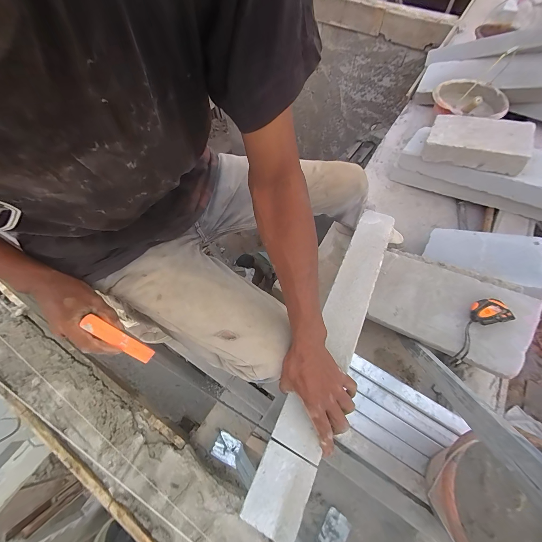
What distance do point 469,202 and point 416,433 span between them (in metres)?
0.89

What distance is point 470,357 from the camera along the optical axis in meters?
0.61

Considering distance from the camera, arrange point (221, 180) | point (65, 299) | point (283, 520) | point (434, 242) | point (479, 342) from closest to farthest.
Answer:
point (283, 520)
point (65, 299)
point (221, 180)
point (479, 342)
point (434, 242)

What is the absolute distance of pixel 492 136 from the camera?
82.3 cm

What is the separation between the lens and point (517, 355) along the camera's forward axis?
1.867 ft

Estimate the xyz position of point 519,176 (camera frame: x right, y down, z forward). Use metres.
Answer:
(0.835, -0.316, 0.854)

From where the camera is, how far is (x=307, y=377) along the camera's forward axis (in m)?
0.35

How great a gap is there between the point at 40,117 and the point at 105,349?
31.5cm

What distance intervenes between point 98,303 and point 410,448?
680 millimetres

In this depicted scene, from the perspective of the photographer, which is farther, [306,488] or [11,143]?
[306,488]

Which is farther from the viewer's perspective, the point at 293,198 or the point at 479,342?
the point at 479,342

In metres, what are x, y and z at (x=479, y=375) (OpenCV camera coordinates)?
(0.558, 0.281, 0.681)

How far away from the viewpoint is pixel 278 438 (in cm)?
36.7

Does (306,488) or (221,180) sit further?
(221,180)

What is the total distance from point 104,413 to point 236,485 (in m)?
0.38

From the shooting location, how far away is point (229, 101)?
0.23m

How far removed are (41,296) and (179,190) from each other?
25.2cm

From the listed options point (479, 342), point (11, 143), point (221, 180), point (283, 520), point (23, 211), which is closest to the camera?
point (11, 143)

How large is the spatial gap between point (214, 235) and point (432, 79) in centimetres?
153.6

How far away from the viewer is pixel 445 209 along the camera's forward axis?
3.431ft

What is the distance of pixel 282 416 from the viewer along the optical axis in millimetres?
382

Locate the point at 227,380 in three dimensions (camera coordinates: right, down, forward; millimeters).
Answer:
(-104, 260, 605)

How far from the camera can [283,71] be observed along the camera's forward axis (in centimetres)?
21.4
